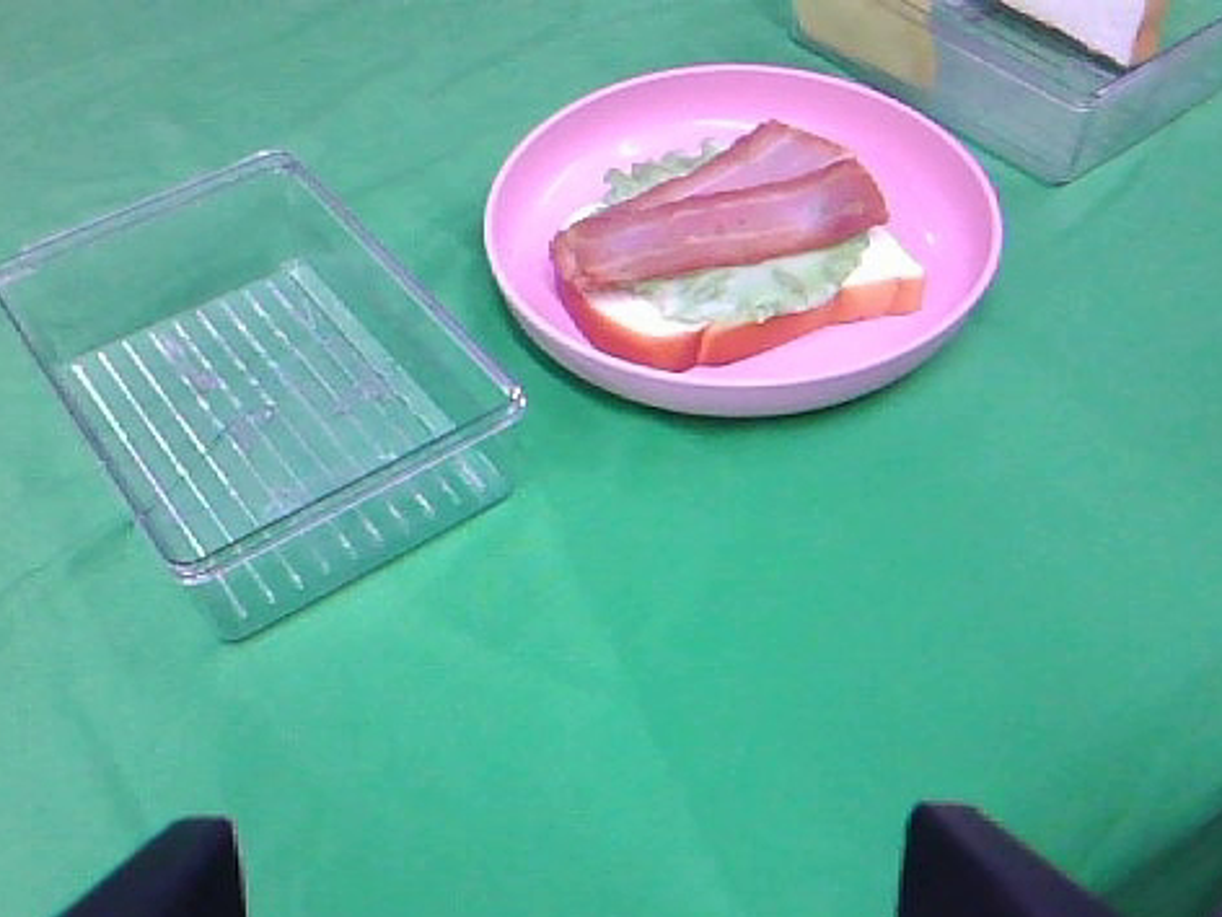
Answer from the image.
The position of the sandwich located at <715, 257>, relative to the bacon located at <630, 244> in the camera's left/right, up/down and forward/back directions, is 3.4 cm right, 0.7 cm down and 0.5 cm back.
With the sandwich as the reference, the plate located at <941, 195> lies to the right in the picture.
